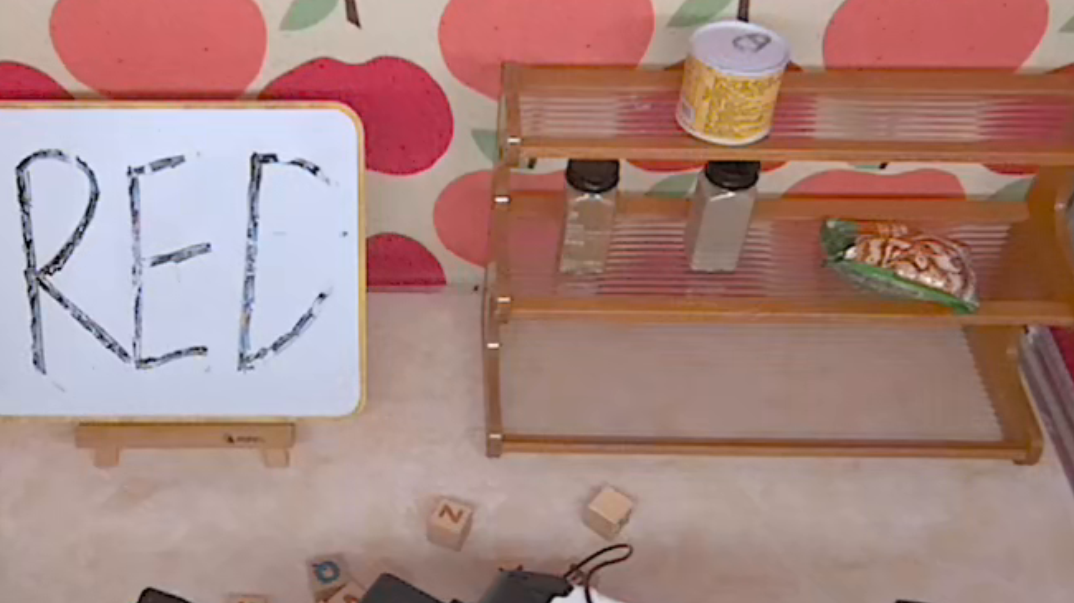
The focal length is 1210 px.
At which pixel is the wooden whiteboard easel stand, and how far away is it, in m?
(108, 441), 1.063 m
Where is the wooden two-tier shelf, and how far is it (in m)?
(774, 197), 1.186 m
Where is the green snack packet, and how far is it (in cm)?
(917, 265), 96.4 cm
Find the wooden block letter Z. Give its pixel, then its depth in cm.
(448, 519), 102.3 cm
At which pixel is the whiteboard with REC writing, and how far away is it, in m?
(114, 261), 1.006 m
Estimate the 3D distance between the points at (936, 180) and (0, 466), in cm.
92.6
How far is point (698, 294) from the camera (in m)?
1.04
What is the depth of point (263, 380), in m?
1.04
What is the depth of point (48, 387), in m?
1.05
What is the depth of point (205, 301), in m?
1.02
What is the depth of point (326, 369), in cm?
103.6
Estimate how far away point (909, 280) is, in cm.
96.7
